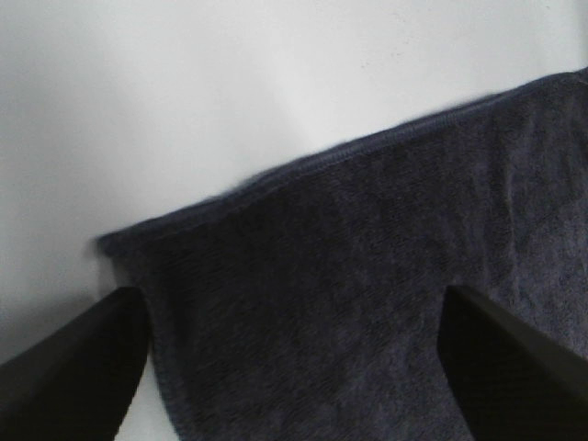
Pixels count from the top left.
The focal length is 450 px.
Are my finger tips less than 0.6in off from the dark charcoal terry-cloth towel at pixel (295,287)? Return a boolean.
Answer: False
